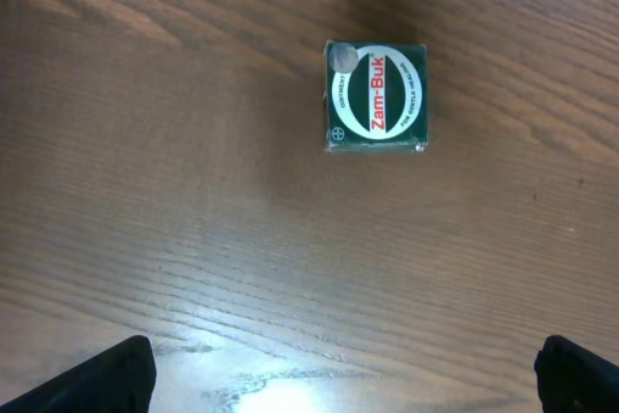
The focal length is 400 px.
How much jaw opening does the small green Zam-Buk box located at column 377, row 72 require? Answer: 6.3 centimeters wide.
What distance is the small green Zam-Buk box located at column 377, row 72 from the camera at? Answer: Looks like 23.9 centimeters.
